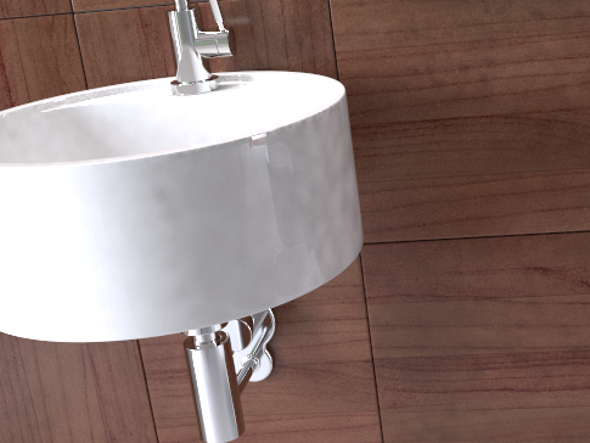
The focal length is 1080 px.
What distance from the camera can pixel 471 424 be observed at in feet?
4.63

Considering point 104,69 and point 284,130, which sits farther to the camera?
point 104,69

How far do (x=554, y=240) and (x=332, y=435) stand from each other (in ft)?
1.34

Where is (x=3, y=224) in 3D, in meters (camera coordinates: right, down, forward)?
(-0.26, 0.00, 1.00)

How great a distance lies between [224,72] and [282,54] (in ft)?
0.25

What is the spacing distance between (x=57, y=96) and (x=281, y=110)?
0.88 feet

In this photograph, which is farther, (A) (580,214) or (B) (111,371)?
(B) (111,371)

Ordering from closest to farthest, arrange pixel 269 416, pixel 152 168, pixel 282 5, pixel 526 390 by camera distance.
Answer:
pixel 152 168, pixel 282 5, pixel 526 390, pixel 269 416

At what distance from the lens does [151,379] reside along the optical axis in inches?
58.8

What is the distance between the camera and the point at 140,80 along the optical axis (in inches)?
53.4

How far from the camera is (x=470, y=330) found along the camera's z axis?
1.37 metres

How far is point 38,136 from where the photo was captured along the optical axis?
50.4 inches

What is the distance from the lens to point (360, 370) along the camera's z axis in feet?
4.66

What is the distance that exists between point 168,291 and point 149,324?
1.4 inches

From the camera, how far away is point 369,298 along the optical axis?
139 centimetres

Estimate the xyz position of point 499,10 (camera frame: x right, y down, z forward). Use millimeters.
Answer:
(236, -245, 1233)

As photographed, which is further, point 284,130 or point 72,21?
point 72,21

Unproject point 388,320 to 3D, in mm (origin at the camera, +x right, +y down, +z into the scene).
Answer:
(121, 128, 1389)

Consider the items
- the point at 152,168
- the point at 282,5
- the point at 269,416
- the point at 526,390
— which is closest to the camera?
the point at 152,168

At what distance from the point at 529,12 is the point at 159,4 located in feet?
1.45

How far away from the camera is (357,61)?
50.8 inches

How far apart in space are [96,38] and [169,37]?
0.13 m

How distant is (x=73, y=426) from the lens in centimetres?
155
